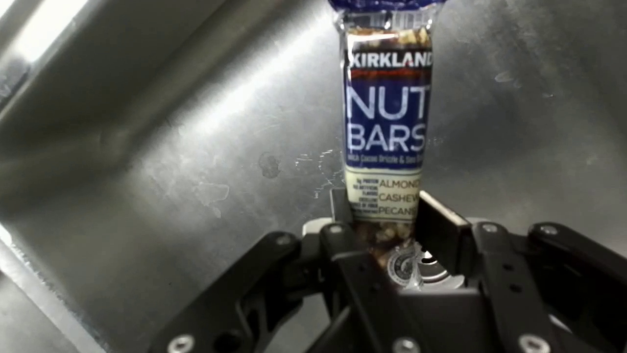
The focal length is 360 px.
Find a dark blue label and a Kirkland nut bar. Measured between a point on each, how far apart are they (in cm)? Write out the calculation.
Dark blue label: pixel (388, 88), depth ≈ 12.5 cm
Kirkland nut bar: pixel (386, 27), depth ≈ 11.9 cm
Offset in the image plane ≈ 1.9 cm
Depth offset = 12.5 - 11.9 = 0.6 cm
Total distance = sqrt(offset in the image plane^2 + depth offset^2) = sqrt(1.9^2 + 0.6^2) = 2.0 cm
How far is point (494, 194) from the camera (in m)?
0.284
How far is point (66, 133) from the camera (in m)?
0.264
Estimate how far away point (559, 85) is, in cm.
25.0
